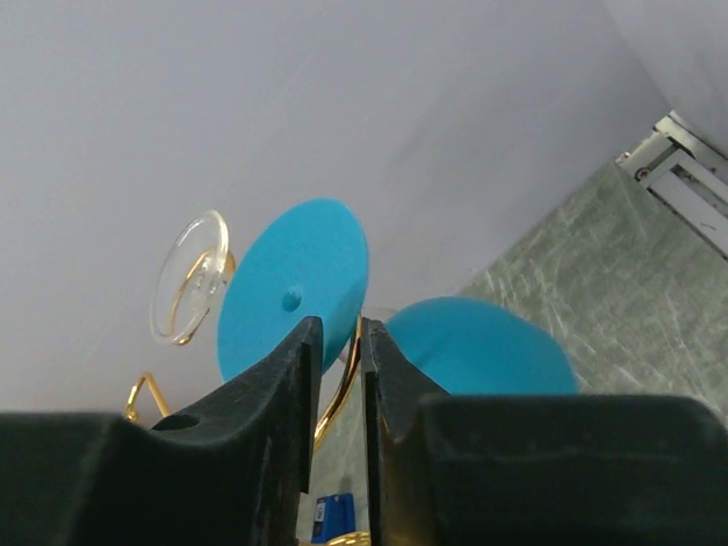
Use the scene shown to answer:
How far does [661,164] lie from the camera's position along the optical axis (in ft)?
1.50

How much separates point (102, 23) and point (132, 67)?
2.9cm

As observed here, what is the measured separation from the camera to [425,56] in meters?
0.36

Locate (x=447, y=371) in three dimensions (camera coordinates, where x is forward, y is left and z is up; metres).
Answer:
(0.199, -0.033, -0.039)

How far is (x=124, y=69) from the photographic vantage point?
1.038 feet

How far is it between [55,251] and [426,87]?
318mm

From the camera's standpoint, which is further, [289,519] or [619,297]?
[619,297]

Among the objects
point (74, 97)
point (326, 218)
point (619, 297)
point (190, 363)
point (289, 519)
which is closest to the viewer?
point (289, 519)

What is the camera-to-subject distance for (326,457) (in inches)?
24.70

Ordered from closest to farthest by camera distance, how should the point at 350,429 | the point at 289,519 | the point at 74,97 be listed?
the point at 289,519, the point at 74,97, the point at 350,429

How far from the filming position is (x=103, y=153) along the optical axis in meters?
0.35

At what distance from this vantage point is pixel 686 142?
45.3 centimetres

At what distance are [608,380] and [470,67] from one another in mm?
276

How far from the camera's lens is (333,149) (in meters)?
0.40

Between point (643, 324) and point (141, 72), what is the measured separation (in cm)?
42.0

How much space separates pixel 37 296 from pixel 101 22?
0.24 meters

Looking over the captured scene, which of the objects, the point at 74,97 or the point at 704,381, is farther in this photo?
the point at 704,381

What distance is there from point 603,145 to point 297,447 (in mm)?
465

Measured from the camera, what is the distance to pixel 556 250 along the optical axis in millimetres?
490

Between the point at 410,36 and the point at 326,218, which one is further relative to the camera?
the point at 410,36

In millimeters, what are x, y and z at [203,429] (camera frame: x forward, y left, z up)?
(74, 24, -23)

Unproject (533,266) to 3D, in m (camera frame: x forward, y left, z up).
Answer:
(0.503, -0.169, 0.006)

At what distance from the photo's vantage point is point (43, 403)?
0.52 meters
